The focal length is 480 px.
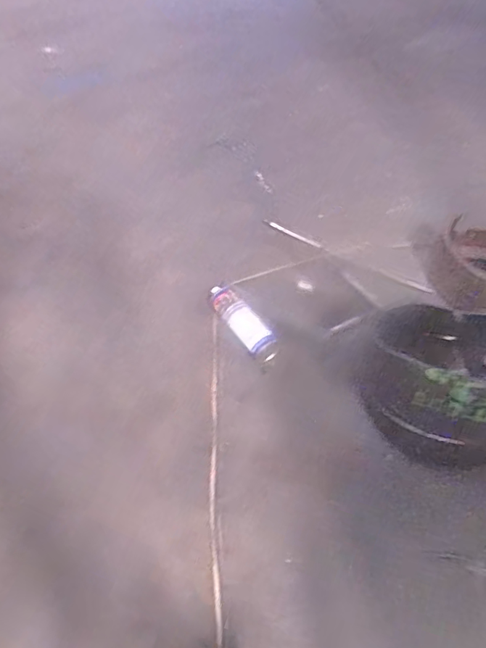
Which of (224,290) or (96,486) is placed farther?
(224,290)

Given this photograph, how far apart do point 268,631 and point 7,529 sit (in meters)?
0.438

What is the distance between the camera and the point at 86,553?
0.766 meters

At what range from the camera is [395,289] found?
1.350 metres

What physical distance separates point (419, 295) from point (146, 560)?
915 mm

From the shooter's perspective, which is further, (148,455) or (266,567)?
(148,455)

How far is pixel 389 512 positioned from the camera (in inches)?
32.98

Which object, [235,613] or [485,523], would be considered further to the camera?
[485,523]

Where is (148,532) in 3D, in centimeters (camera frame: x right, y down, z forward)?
(-15.6, 34.3, 79.9)

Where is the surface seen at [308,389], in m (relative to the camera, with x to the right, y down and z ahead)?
(0.133, 0.133, 0.981)

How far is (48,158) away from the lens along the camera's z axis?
1.877 meters

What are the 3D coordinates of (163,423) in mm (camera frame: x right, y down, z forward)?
(-158, 196, 960)

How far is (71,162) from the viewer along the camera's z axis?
1848 millimetres

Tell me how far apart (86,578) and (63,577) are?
34 millimetres

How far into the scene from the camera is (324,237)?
1.410 metres

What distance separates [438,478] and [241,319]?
19.48 inches

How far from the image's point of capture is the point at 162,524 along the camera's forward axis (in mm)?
807

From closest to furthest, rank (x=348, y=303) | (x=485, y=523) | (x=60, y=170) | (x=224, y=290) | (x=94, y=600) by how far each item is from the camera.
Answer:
(x=94, y=600)
(x=485, y=523)
(x=224, y=290)
(x=348, y=303)
(x=60, y=170)

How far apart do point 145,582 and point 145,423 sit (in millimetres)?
301

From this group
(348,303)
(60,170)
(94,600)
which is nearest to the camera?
(94,600)

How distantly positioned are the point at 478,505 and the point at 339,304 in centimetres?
76.5

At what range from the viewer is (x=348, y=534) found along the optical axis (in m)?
0.810

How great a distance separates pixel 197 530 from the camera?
0.800 meters
